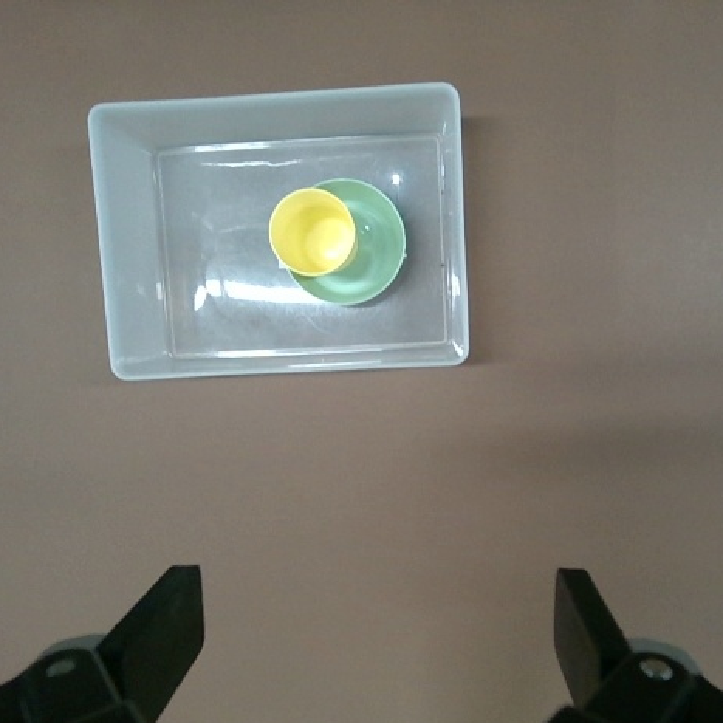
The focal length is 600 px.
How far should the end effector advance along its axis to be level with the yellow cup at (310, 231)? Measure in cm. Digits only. 40.9
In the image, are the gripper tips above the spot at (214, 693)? yes
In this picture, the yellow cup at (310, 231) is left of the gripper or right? left
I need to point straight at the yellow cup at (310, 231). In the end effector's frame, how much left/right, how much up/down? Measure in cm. 8.9 left and 16.3 up
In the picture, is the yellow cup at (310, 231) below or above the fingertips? above
